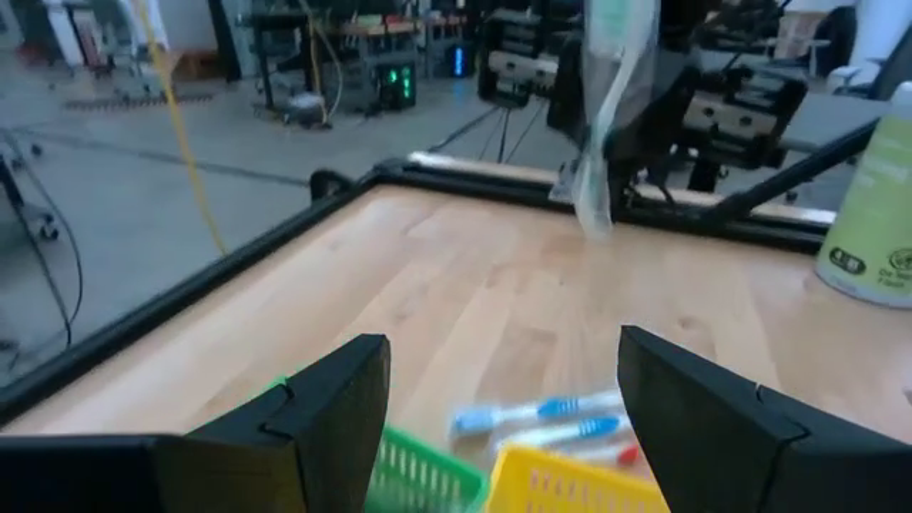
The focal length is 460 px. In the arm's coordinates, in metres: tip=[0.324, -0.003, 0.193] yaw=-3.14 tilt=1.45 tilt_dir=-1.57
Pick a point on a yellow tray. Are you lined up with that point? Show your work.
Yellow tray: at (546, 483)
Going straight down, the gripper lands: below the image
Offset right in the image ≈ 0.045 m
Offset up in the image ≈ 0.081 m
Image right, in the arm's axes = (cos(yaw), sin(yaw)) = (cos(-3.14), sin(-3.14)) = (-1.000, -0.002)
Image up, in the arm's axes = (-sin(yaw), cos(yaw)) = (0.002, -1.000)
Move = offset right · image right + offset up · image up = 0.045 · (-1.000, -0.002) + 0.081 · (0.002, -1.000) = (-0.045, -0.081) m
New position = tip + move = (0.324, -0.003) + (-0.045, -0.081) = (0.279, -0.084) m
Distance to move = √((-0.045)² + (-0.081)²) = 0.093 m
Lined up (within 0.02 m)? 0.093 ≥ 0.02, so no
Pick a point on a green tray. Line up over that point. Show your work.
Green tray: at (422, 482)
Going straight down, the gripper lands: below the image
Offset right in the image ≈ -0.023 m
Offset up in the image ≈ 0.081 m
Image right, in the arm's axes = (cos(yaw), sin(yaw)) = (cos(-3.14), sin(-3.14)) = (-1.000, -0.002)
Image up, in the arm's axes = (-sin(yaw), cos(yaw)) = (0.002, -1.000)
Move = offset right · image right + offset up · image up = -0.023 · (-1.000, -0.002) + 0.081 · (0.002, -1.000) = (0.023, -0.081) m
New position = tip + move = (0.324, -0.003) + (0.023, -0.081) = (0.347, -0.084) m
Distance to move = √(0.023² + (-0.081)²) = 0.084 m
Lined up to begin with (within 0.02 m)? 0.084 ≥ 0.02, so no
